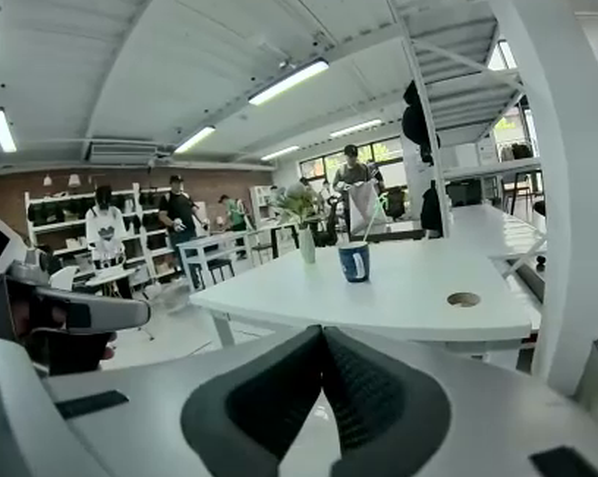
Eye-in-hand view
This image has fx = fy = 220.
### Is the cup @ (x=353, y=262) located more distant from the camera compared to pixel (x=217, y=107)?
No

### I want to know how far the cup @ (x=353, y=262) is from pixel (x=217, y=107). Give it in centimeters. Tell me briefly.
The 3D distance between the cup @ (x=353, y=262) and pixel (x=217, y=107) comes to 428.5 cm.

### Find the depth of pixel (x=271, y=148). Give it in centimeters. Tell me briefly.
The distance from the camera to pixel (x=271, y=148) is 534.3 cm.

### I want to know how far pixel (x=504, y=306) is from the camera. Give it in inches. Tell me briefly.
Looking through the camera, pixel (x=504, y=306) is about 11.3 in away.

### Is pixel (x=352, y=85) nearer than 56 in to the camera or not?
No

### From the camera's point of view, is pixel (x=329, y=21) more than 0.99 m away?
Yes

